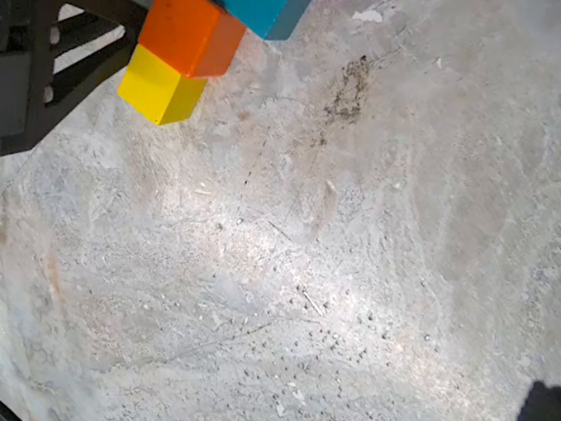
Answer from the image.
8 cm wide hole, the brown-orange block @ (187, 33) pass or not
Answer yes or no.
Yes.
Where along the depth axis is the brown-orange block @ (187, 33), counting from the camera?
22 cm.
